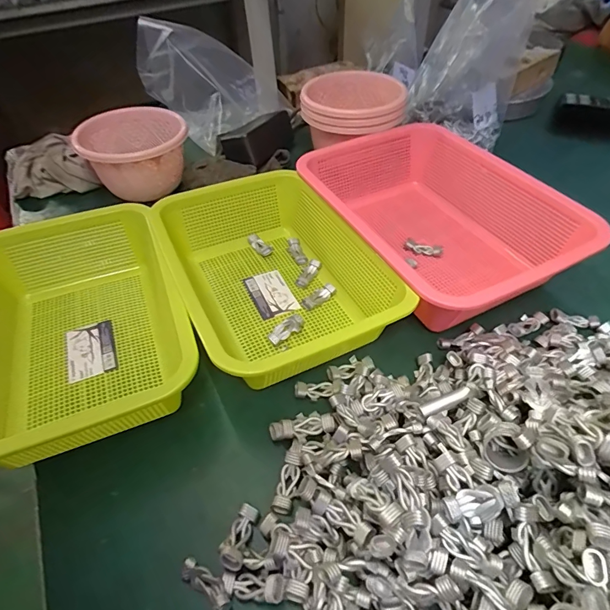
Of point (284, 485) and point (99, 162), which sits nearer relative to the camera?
point (284, 485)

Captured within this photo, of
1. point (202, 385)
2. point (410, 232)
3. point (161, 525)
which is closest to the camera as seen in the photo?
point (161, 525)

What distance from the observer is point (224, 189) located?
18.77 inches

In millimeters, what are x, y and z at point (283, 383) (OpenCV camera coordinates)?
(-20, 72, 376)

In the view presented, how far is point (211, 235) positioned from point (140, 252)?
84 millimetres

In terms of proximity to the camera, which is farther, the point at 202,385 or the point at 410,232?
the point at 410,232

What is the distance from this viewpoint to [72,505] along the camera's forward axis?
1.006 feet

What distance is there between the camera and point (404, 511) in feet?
0.814

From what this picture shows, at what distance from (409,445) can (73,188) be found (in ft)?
1.849

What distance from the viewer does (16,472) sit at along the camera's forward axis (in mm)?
1007

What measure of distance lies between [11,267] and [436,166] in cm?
53.9

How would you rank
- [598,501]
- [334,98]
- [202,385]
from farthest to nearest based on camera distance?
1. [334,98]
2. [202,385]
3. [598,501]

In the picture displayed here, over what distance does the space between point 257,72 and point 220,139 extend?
18.1 centimetres

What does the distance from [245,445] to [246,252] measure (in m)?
0.244

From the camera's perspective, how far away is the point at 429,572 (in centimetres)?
24.5

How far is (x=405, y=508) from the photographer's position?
0.249 m

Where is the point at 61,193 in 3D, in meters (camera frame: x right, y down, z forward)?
(-0.345, -0.158, 0.579)

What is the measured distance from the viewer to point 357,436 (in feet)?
1.035

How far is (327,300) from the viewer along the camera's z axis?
452 millimetres

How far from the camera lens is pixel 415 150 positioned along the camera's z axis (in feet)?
1.870

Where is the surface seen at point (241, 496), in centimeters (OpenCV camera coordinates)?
(-4.9, 14.9, 31.7)

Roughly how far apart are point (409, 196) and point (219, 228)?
272mm
